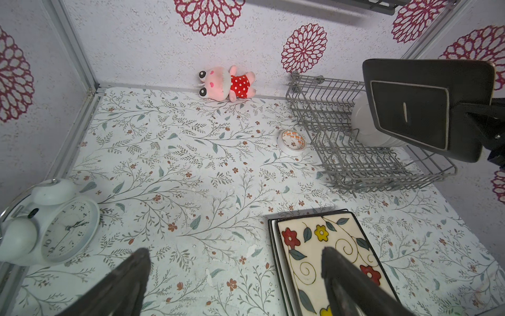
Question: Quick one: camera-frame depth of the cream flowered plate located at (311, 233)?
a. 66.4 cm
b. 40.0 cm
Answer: b

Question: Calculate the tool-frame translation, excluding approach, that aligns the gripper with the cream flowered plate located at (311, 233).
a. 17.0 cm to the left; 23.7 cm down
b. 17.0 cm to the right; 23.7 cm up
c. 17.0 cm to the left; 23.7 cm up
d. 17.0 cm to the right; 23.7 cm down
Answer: d

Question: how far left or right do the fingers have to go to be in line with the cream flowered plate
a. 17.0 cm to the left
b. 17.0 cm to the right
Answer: b

